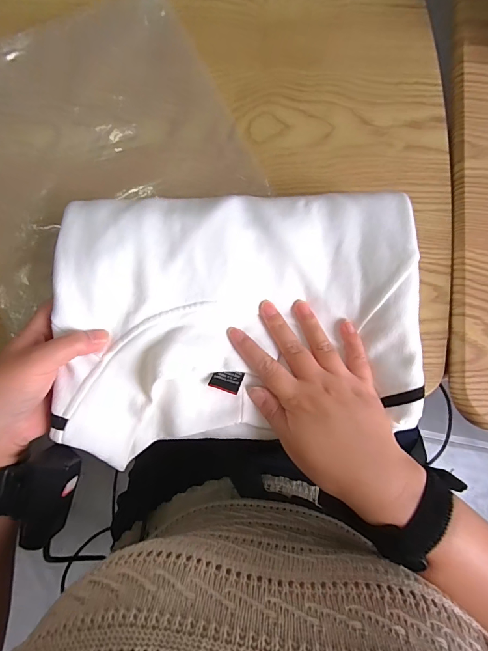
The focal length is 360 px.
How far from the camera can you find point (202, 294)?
29.6 cm

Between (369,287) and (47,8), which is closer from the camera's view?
(369,287)

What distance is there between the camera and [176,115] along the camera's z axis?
0.402m

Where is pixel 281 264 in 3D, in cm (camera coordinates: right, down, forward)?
(3.1, -5.1, 30.3)

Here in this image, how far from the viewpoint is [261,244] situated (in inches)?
11.85

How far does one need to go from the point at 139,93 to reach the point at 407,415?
1.403 ft

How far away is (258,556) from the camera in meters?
0.229

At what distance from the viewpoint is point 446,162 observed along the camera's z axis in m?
0.382

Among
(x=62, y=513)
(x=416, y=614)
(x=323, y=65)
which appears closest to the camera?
(x=416, y=614)

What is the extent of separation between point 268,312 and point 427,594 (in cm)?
20.8

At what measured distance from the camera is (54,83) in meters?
0.408

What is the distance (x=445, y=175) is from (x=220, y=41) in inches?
11.51

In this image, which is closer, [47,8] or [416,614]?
[416,614]

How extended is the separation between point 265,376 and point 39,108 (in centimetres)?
39.2

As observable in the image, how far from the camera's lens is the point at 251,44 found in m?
0.415

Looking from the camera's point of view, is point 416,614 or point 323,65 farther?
point 323,65

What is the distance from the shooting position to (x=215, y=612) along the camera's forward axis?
7.15 inches

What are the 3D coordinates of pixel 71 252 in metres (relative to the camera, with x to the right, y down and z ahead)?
(-0.134, -0.057, 0.281)

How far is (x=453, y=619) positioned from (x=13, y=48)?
0.638 m

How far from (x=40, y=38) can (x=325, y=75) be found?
329 mm

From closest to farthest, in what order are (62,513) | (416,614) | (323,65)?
(416,614) < (62,513) < (323,65)

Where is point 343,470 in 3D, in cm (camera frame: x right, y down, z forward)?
(7.0, 10.1, 25.2)

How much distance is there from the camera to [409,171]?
0.379m
